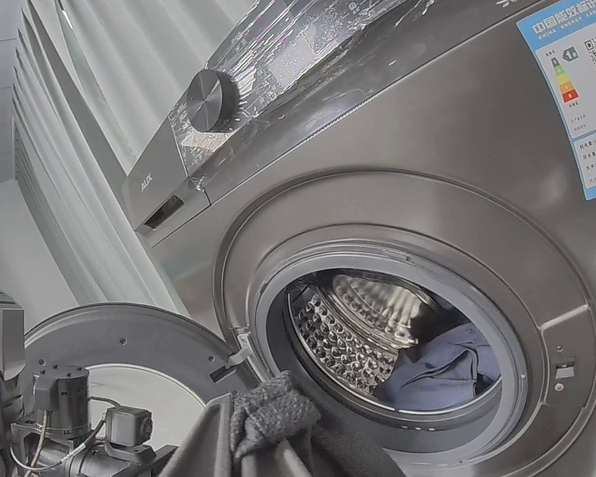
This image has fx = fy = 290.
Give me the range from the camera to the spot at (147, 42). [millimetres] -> 908 mm
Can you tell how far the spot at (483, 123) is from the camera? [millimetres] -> 162 mm
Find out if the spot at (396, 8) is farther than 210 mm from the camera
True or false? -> false
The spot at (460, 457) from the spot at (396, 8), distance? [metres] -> 0.426 m
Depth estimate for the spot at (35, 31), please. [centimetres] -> 104.7 cm
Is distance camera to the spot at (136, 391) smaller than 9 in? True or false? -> false
